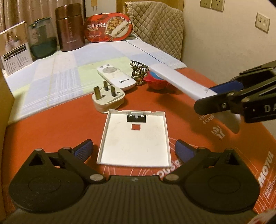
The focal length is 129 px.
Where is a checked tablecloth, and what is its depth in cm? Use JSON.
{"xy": [69, 69], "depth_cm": 31.2}
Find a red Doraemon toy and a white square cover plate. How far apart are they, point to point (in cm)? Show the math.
Red Doraemon toy: pixel (156, 82), depth ≈ 22.6 cm
White square cover plate: pixel (135, 139), depth ≈ 16.8 cm
Difference across the image ≈ 9.6 cm
Depth difference = 22.6 − 16.8 = 5.8 cm
Total distance = √(difference across the image² + depth difference²) = √(9.6² + 5.8²) = 11.2 cm
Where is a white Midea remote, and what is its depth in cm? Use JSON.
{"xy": [115, 79], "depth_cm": 24.4}
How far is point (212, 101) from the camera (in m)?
0.118
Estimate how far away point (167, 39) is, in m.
0.696
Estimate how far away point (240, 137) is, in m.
0.167
